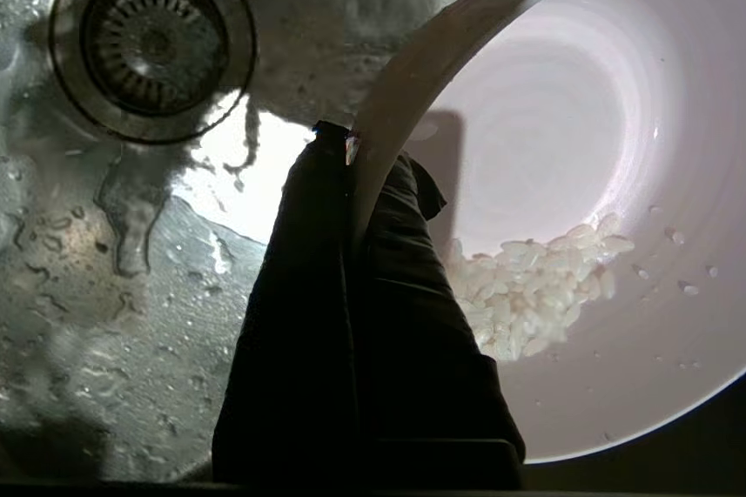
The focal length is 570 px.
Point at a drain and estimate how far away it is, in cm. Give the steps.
Pixel: (151, 40)
Edge pixels: (50, 40), (254, 40)
Span in the image = 254 - 50 = 204 px
Real span: about 11.8 cm
Distance from the camera = focal length * real span / span in the image = 570 * 11.8 / 204 = 33.0 cm
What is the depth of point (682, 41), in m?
0.144
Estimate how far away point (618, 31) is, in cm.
15.0
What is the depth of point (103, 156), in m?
0.347
